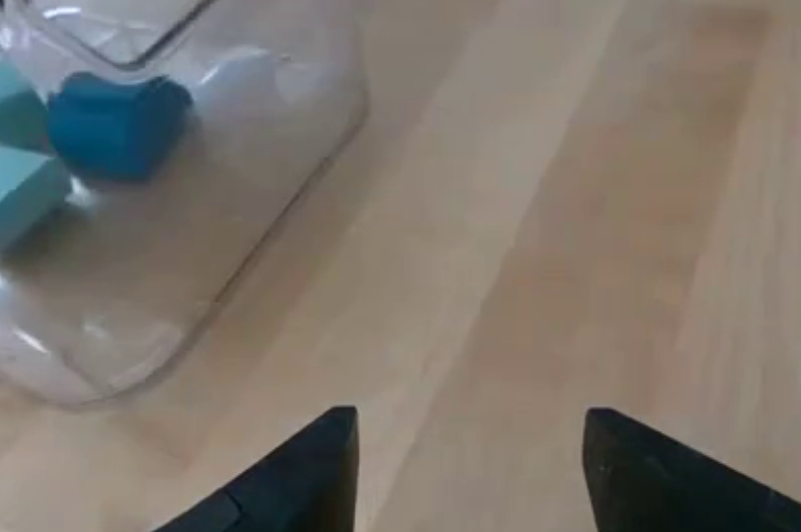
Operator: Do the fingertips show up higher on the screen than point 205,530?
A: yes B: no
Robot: A
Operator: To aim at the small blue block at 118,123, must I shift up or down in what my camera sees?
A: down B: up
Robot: B
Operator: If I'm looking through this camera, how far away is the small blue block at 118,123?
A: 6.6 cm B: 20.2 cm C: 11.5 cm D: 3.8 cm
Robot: B
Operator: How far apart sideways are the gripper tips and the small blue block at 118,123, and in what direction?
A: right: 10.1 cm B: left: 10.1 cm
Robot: B
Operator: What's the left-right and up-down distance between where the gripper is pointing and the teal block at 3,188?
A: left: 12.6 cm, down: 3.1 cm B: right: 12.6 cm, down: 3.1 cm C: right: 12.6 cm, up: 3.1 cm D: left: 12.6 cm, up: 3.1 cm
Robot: D
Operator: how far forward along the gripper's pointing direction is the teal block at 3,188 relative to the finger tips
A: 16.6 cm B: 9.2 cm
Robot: B
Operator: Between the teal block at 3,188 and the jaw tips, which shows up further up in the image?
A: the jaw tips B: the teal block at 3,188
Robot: B
